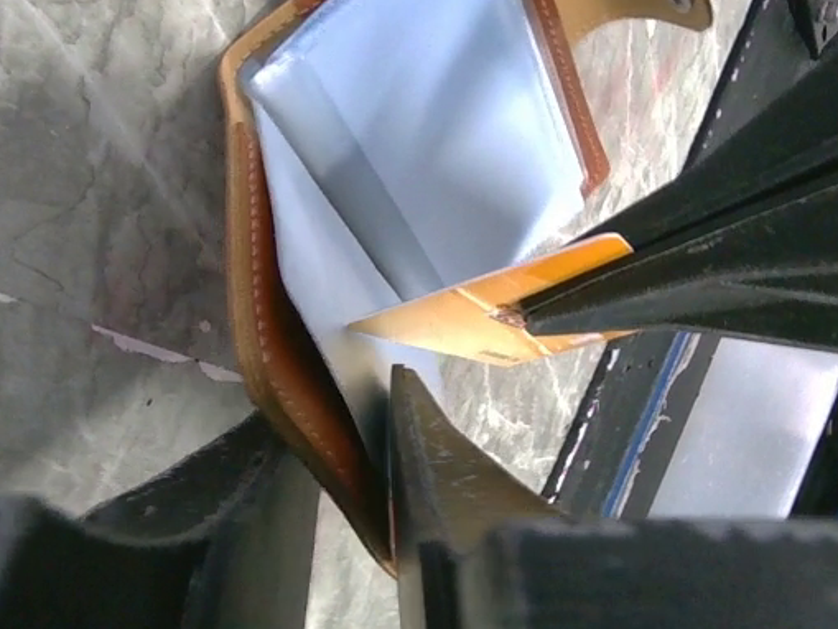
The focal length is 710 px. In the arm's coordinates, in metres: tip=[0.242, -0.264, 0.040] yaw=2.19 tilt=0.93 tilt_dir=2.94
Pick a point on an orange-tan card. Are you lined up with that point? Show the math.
Orange-tan card: at (458, 321)
Where the gripper would land if it went straight down: (266, 338)
Offset right in the image: about 0.015 m
Offset up in the image: about 0.014 m
Image right, in the arm's axes = (cos(yaw), sin(yaw)) = (cos(2.19), sin(2.19)) = (-0.580, 0.814)
Image up, in the arm's axes = (-sin(yaw), cos(yaw)) = (-0.814, -0.580)
Move = offset right * image right + offset up * image up = 0.015 * (-0.580, 0.814) + 0.014 * (-0.814, -0.580) = (-0.020, 0.004) m
Goal = tip + move = (0.242, -0.264) + (-0.020, 0.004) = (0.222, -0.260) m
Distance to move = sqrt((-0.020)^2 + 0.004^2) = 0.02040 m
Lined up (within 0.02 m)? 0.02040 >= 0.02, so no
